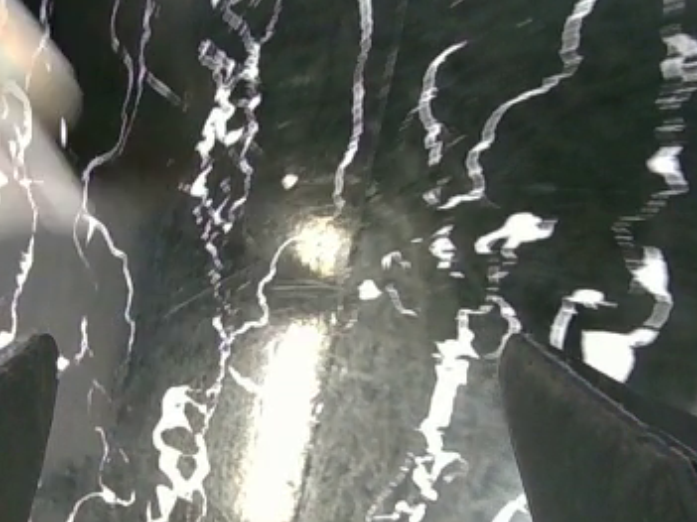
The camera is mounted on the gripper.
Find the distance between pixel column 211, row 322 and the camera. Answer: 29.2 centimeters
How far does the camera sit from pixel column 82, row 495? Answer: 31.4 centimeters
Quick one: pixel column 525, row 46 nearer the lens than pixel column 199, row 401? Return a boolean. Answer: true
